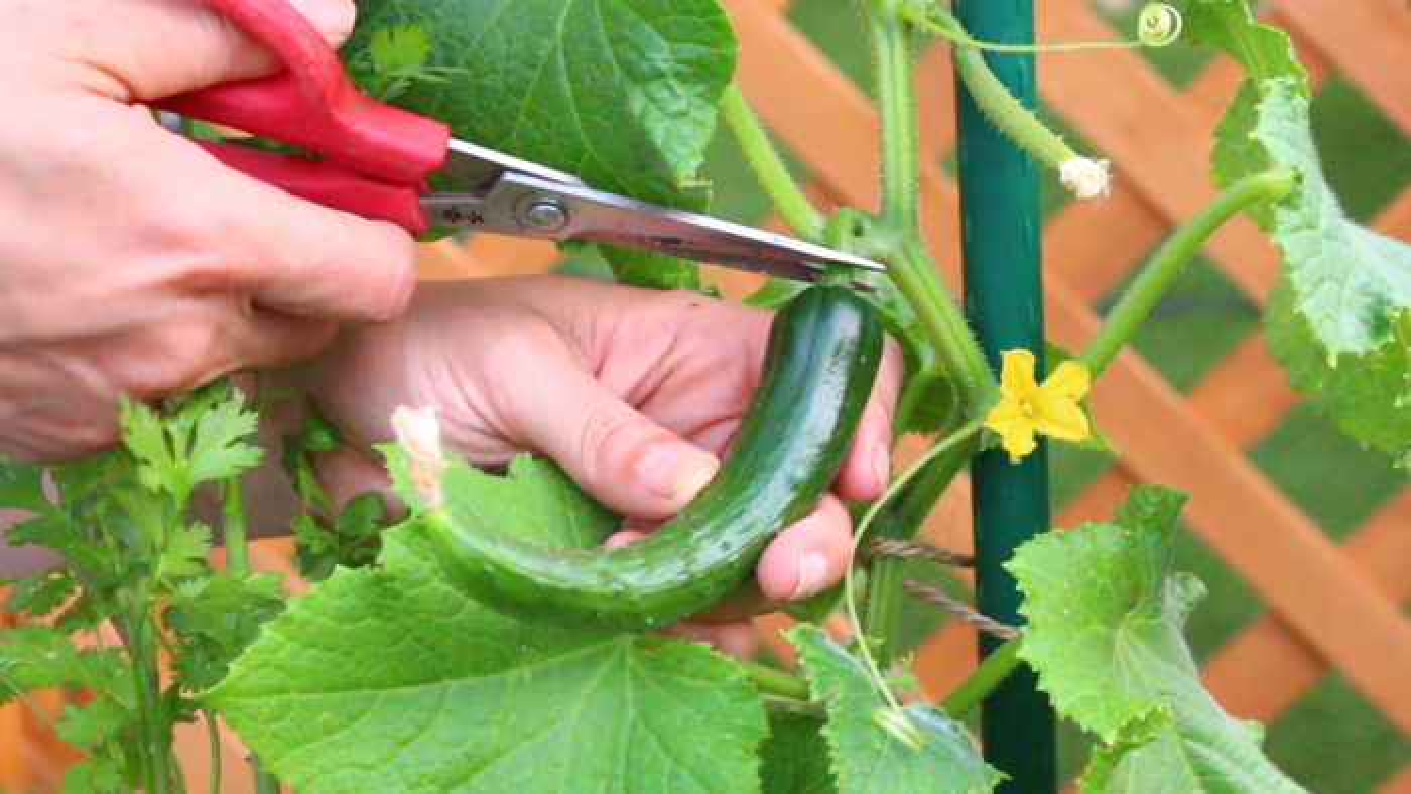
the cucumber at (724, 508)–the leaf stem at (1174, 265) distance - 13.5cm
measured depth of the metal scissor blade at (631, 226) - 56.6cm
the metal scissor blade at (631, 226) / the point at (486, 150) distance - 4.3cm
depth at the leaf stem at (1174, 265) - 55.4cm
